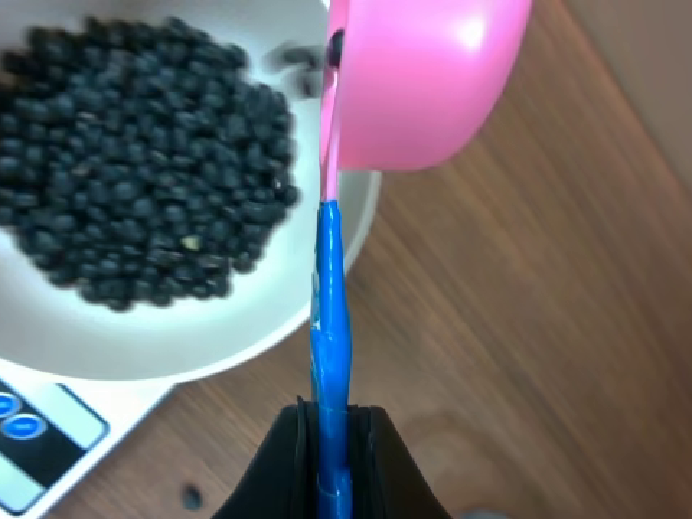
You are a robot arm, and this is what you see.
In the actual world, the spot at pixel (684, 493) is how far from the spot at pixel (535, 156)?
11.8in.
How far back from the lens is the spot at pixel (180, 421)?
9.6in.
What's the z-distance of the spot at pixel (684, 493) from the camera?
14.9in.
the depth at the spot at pixel (290, 361)?
10.5in.
6.2in — is the spot at pixel (562, 157) closer than that to the camera? Reply YES or NO.
NO.
Roughly how far is the spot at pixel (418, 415) from the spot at pixel (290, 361) in the actual scene?
3.6in.
How far away does the spot at pixel (418, 415) sit from the point where this was shot?
11.6in.
Please report the distance between the lens and the spot at pixel (486, 212).
12.6in.
